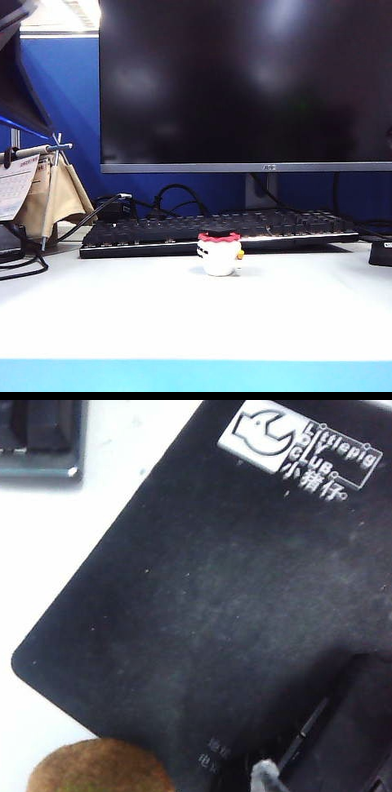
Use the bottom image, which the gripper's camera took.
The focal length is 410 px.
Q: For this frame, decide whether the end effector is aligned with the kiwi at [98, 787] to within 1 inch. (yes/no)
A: No.
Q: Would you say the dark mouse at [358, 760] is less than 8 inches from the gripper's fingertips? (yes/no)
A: Yes.
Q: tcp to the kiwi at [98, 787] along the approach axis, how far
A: I'd say 0.9 inches.
